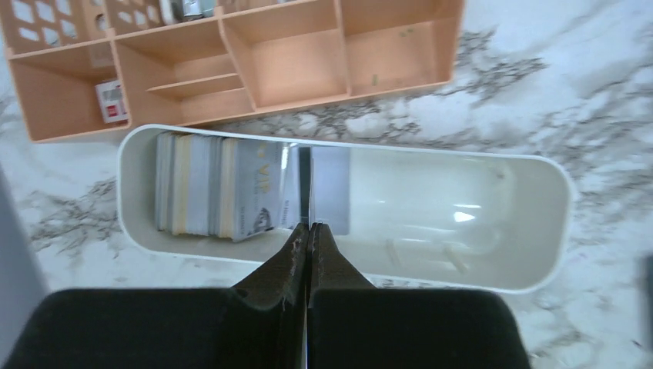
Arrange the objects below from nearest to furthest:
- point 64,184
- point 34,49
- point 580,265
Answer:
point 34,49 → point 580,265 → point 64,184

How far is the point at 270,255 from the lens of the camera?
0.273m

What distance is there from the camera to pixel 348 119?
31.4 cm

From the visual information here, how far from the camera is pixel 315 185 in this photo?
1.049 feet

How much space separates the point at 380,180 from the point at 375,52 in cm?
11.6

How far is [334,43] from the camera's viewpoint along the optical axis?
0.920ft

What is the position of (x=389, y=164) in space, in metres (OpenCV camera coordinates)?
(0.056, -0.022, 0.316)

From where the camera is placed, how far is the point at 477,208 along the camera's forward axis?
1.036 feet

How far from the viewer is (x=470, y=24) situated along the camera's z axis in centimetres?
29.2

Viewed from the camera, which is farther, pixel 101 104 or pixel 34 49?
pixel 101 104

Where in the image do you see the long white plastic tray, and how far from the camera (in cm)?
(461, 270), 30.4 cm

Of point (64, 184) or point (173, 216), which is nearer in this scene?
point (173, 216)

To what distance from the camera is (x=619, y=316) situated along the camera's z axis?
320 mm

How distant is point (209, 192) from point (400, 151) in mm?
175

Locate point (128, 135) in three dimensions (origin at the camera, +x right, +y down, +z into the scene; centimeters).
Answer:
(-15.2, -4.0, 25.1)

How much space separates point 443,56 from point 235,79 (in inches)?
6.74

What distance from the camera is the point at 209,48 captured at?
283 mm

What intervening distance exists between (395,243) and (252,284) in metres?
0.260
